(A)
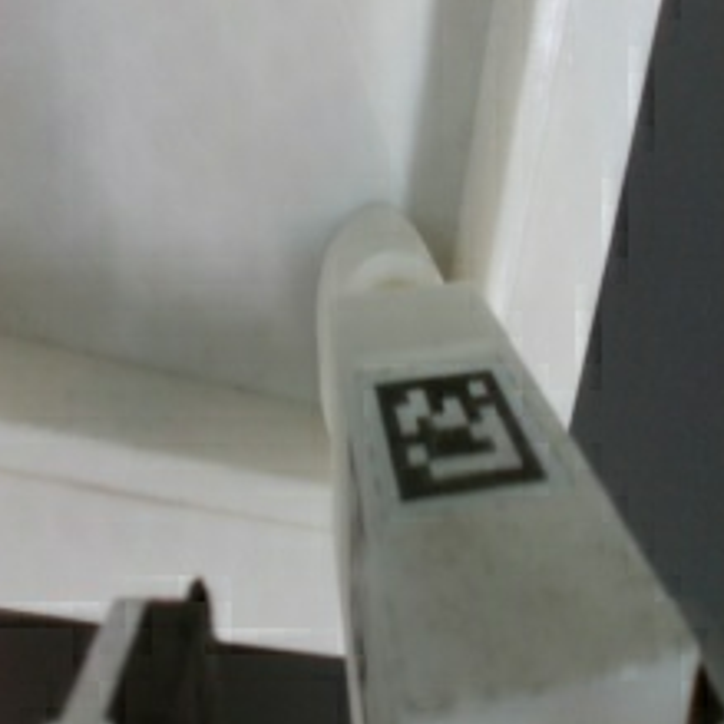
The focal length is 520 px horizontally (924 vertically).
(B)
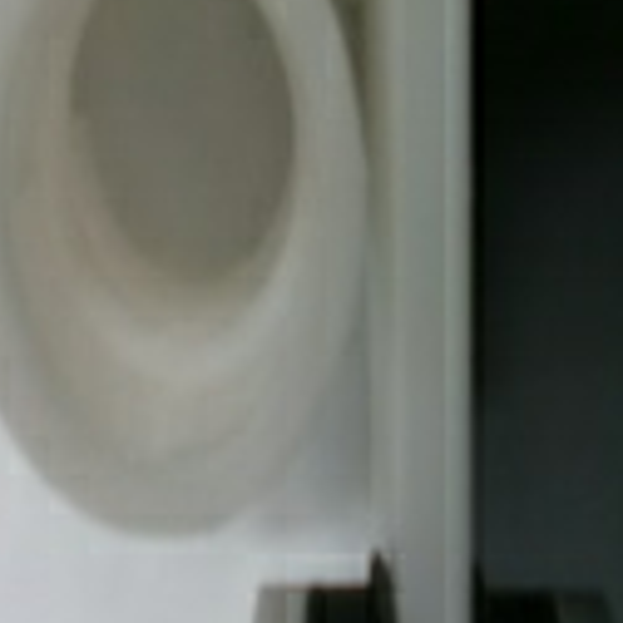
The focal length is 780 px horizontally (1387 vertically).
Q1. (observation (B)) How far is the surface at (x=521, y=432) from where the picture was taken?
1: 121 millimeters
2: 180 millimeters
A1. 1

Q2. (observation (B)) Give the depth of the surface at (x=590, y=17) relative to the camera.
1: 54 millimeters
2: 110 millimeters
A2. 2

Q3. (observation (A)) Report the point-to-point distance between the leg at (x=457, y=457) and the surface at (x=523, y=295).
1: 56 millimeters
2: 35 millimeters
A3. 1

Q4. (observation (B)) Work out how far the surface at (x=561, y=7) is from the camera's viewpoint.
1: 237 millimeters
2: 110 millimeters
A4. 2

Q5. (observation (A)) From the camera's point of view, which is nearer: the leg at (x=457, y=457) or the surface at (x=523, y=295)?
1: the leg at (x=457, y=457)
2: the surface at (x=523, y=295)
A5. 1

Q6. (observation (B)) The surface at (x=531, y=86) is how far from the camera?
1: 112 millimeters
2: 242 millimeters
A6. 1

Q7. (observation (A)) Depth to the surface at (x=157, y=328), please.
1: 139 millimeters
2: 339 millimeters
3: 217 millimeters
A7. 1

